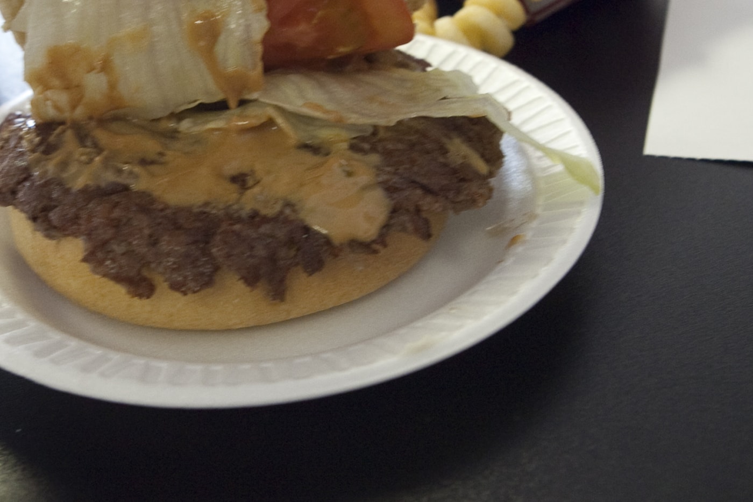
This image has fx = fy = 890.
| depth to the bottom bun seen at (224, 291) | 0.226 m |
